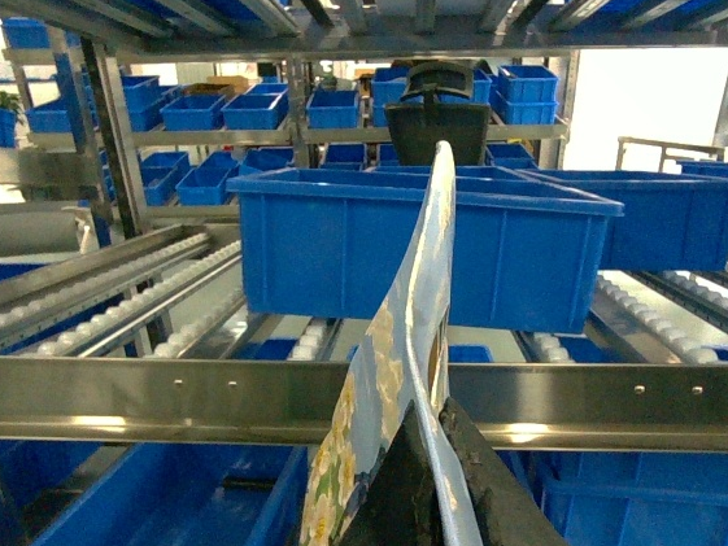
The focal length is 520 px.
Along the camera's viewing axis, pixel x=75, y=46 is 1.199 m out.
The depth gap between pixel x=694, y=318 and the farther pixel x=457, y=31 is 0.415 m.
From the lens, pixel x=280, y=51 is about 1.248 m away.
Pixel x=417, y=544 has a depth from the camera of 0.063 m.
Straight-line distance, pixel x=417, y=544 to pixel x=563, y=332: 0.648 m.
The camera sees pixel x=563, y=332 at a depth of 0.658 m.
In this image, the depth of pixel x=14, y=292 is roughly 0.915 m.
